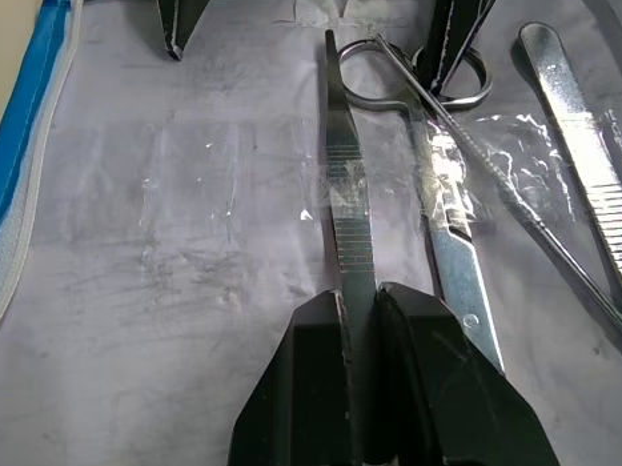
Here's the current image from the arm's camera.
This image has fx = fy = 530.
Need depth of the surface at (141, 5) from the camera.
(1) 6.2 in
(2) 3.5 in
(1)
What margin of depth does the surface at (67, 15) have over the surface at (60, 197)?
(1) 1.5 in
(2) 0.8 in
(1)
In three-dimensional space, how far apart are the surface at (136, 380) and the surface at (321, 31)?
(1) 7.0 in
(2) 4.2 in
(2)
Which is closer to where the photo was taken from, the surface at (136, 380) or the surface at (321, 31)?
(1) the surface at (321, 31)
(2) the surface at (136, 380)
(2)
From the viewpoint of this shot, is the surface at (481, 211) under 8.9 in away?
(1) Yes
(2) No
(1)
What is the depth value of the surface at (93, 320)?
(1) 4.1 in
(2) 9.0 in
(1)
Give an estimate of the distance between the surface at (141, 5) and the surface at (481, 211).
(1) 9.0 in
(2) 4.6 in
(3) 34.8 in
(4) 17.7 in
(2)
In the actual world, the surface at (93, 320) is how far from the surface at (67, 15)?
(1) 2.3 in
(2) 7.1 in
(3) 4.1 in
(3)
